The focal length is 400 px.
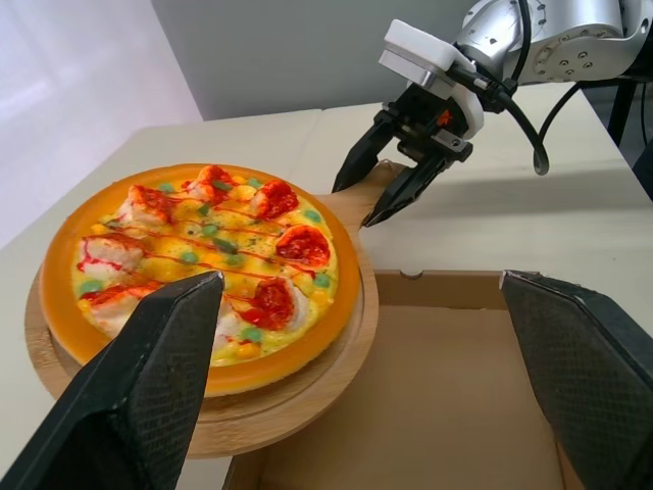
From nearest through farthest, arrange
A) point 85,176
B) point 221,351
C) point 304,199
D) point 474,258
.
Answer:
point 221,351, point 304,199, point 474,258, point 85,176

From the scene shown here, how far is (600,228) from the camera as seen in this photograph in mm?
345

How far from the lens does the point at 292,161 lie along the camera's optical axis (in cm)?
54.9

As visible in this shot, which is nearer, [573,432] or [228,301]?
[573,432]

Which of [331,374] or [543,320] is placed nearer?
[543,320]

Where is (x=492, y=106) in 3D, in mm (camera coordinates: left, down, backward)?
(-109, -91, -264)

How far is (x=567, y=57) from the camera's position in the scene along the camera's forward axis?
0.274 m

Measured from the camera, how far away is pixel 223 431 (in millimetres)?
162

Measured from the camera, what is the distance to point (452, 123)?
0.883 ft

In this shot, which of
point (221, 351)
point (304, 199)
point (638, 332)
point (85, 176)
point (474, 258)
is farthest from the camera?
point (85, 176)

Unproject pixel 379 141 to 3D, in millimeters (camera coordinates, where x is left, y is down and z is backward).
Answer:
(-38, -76, -296)

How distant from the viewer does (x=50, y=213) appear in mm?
609

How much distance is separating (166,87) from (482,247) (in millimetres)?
784

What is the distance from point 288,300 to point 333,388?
0.044 m

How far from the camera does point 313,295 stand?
19.5 cm

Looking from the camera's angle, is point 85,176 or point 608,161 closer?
point 608,161

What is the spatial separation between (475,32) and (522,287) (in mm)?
247

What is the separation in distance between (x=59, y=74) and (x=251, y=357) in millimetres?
754

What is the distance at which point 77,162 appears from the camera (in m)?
0.717

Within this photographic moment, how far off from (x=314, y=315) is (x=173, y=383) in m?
0.120

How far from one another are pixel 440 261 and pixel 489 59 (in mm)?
159

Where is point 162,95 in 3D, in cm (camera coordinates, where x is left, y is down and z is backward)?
(35.2, -32.0, -85.7)

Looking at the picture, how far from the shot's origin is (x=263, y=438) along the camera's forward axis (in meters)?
0.160
